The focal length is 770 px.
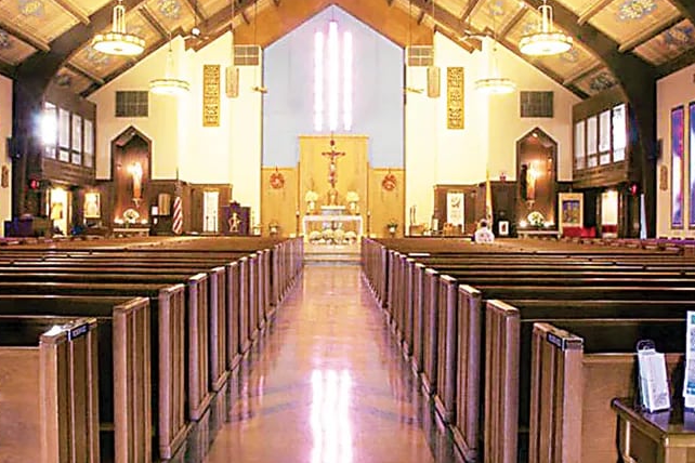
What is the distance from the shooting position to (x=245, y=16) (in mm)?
21351

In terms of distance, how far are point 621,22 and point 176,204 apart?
11.6 metres

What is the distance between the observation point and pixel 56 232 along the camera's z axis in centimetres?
1734

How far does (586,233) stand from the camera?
64.1ft

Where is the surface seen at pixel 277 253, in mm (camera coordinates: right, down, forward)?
(-864, 274, 9500)

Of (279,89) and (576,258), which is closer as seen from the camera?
(576,258)

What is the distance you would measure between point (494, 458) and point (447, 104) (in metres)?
19.2

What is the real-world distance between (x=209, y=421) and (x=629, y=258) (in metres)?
4.24

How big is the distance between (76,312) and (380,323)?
15.6 ft

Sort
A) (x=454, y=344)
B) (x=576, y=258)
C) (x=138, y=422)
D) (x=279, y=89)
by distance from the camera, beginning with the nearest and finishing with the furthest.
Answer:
(x=138, y=422) → (x=454, y=344) → (x=576, y=258) → (x=279, y=89)

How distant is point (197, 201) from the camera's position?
21233 millimetres

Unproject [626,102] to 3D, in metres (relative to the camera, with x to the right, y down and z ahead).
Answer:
(6.11, -2.84, 16.84)

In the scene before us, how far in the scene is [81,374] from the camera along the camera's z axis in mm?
2463

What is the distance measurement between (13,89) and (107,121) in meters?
5.09

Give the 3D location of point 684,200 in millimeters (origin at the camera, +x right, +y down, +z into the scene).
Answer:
(6411, -587, 14631)

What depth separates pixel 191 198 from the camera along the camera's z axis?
2120 centimetres

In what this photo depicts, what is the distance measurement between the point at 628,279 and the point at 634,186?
13.2m

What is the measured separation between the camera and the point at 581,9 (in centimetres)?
1524

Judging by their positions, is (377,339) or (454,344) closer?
(454,344)

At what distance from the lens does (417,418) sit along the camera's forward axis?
164 inches

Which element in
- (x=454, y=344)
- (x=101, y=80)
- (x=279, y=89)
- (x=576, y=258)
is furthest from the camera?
(x=279, y=89)

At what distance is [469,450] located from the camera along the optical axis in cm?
346

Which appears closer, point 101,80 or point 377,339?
point 377,339
